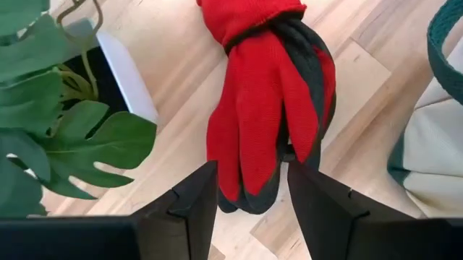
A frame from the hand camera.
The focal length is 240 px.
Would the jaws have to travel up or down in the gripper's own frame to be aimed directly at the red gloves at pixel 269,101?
up
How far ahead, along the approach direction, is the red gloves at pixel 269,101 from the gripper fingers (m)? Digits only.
0.039
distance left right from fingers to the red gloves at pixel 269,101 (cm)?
1.1 right
